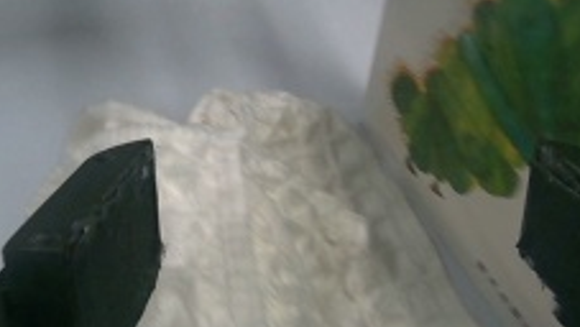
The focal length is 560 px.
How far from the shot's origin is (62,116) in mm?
214

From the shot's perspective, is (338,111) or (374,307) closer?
(374,307)

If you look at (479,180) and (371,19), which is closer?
(479,180)

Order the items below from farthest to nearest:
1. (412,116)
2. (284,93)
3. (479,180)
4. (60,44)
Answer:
(60,44) > (284,93) > (412,116) > (479,180)

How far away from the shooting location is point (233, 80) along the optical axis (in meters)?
0.225

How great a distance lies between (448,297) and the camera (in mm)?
177

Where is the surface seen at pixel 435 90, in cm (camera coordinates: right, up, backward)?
(4.2, 2.1, -15.9)

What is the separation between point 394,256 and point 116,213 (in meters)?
0.126

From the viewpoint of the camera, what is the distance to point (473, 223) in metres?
0.167

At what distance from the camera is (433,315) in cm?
17.3

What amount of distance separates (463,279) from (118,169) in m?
0.132

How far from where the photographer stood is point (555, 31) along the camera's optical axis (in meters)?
0.111

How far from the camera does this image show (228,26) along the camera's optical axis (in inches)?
9.50

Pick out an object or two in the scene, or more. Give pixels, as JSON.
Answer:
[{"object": "cloth", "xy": [264, 259]}]

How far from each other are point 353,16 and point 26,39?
142 mm

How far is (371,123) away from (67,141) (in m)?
0.108

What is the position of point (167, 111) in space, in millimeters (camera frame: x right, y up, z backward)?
(-48, 21, -216)

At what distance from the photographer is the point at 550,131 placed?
0.121 m
